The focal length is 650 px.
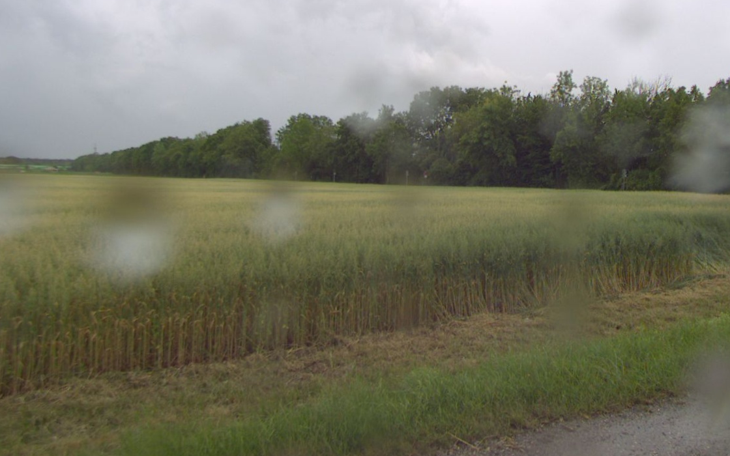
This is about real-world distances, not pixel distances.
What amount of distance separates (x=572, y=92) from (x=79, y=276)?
3031 inches

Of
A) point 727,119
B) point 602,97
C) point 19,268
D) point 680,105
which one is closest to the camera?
point 19,268

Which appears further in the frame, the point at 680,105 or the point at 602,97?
the point at 602,97

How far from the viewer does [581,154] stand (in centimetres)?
7038

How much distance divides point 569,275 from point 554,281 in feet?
0.83

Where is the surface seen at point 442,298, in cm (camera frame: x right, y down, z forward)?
(100, 86, 824)

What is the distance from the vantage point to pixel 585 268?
9380 mm

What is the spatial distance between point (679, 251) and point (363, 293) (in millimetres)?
6267

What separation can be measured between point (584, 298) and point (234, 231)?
5095 millimetres

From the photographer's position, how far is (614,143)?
2913 inches

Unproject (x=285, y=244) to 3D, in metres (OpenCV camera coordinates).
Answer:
(-0.95, 0.19, 8.04)

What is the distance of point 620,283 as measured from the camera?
10.0m

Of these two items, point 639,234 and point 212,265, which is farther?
point 639,234

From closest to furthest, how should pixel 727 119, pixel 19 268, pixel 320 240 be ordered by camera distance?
pixel 19 268
pixel 320 240
pixel 727 119

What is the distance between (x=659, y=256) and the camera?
10.5 metres

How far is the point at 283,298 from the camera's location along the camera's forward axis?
23.0ft

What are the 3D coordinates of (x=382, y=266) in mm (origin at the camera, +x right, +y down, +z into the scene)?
(225, 437, 7792)

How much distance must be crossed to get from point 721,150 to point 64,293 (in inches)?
2383

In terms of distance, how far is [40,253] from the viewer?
6730 millimetres

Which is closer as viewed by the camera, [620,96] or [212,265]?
[212,265]

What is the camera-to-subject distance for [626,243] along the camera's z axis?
32.5ft

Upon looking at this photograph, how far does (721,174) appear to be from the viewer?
57.4m

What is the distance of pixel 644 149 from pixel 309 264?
73.2 meters
